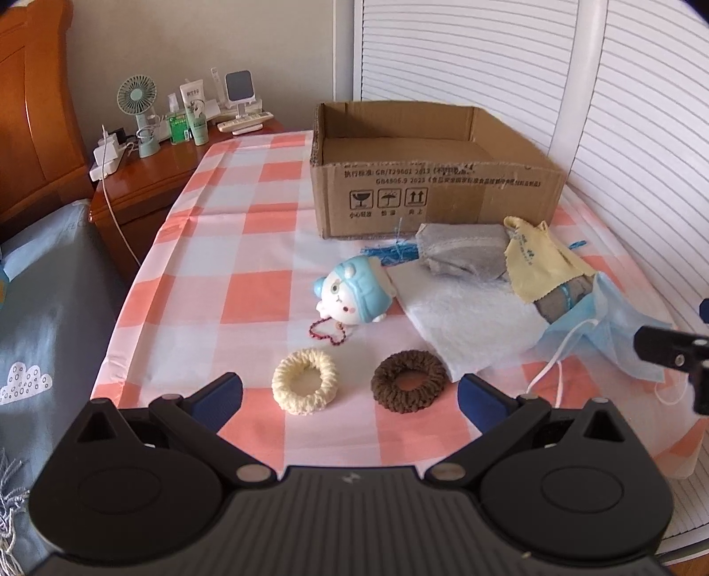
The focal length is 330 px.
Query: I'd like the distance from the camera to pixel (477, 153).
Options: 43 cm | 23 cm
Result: 43 cm
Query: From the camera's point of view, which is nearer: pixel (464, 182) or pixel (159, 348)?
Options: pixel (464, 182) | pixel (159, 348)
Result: pixel (159, 348)
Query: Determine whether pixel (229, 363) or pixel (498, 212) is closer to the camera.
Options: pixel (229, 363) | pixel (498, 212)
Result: pixel (229, 363)
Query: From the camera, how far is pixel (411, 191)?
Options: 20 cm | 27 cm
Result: 27 cm
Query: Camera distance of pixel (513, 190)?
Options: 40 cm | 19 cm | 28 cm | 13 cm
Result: 28 cm
